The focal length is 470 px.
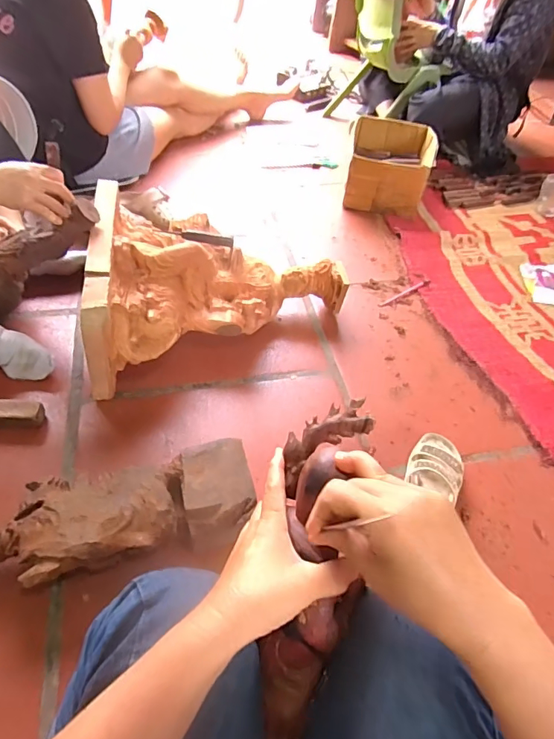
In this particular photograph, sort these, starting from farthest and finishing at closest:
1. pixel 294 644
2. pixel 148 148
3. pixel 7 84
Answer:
pixel 148 148
pixel 7 84
pixel 294 644

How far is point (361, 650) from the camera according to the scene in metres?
0.35

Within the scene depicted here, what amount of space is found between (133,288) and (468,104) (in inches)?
52.50

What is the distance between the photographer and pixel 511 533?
762 millimetres

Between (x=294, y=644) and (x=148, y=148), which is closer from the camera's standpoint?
(x=294, y=644)

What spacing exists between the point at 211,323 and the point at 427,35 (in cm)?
127.8

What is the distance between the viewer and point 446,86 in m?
1.52

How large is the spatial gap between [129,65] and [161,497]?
1.25 metres

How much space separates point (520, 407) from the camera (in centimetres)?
93.4

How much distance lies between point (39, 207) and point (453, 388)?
84.6 centimetres

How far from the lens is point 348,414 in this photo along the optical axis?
40.6cm

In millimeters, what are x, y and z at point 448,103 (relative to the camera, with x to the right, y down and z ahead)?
(562, -872, 1530)

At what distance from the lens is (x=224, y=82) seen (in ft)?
5.67

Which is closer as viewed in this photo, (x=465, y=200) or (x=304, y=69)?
(x=465, y=200)

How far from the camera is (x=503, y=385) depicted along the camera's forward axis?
97.7 cm

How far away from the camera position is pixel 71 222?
0.83m

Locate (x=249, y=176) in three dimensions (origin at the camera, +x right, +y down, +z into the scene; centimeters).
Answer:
(-8.9, -61.1, 148.4)

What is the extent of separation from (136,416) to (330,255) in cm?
67.5

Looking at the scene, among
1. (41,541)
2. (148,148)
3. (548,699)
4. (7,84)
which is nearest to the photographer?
(548,699)

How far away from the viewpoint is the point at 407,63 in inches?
61.03

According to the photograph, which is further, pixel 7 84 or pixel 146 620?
pixel 7 84

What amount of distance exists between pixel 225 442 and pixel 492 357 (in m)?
0.63

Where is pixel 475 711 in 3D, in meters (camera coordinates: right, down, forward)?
(0.133, 0.229, 0.313)
